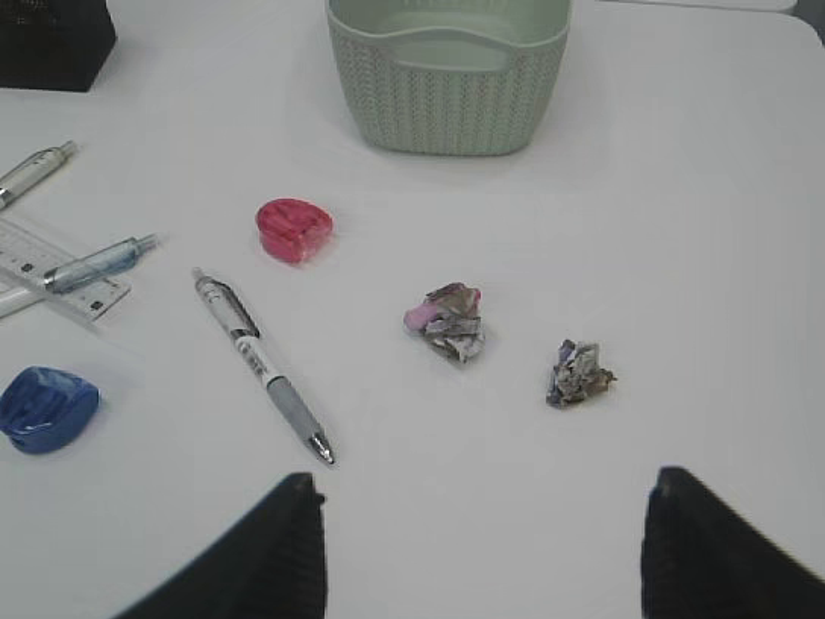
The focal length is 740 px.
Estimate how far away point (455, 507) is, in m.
0.355
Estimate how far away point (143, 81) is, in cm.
53.3
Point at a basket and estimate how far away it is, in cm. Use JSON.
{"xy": [451, 99], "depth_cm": 46.0}
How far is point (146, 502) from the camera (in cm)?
34.5
